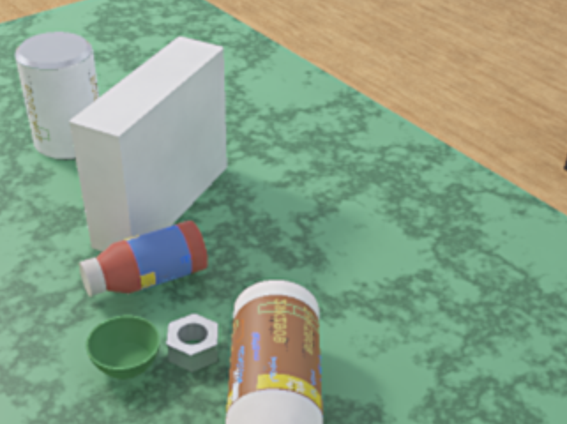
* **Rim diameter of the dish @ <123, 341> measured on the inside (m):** 0.054 m
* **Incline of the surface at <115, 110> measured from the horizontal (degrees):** 0°
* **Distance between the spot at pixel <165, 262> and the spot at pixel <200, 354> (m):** 0.097 m
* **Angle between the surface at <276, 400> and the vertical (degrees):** 88°
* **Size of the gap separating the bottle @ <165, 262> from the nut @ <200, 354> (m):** 0.054 m
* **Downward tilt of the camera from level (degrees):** 37°
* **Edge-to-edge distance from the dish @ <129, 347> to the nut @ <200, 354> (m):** 0.005 m
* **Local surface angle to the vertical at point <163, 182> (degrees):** 0°
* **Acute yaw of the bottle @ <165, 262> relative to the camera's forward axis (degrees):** 61°
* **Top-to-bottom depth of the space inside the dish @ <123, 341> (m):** 0.021 m
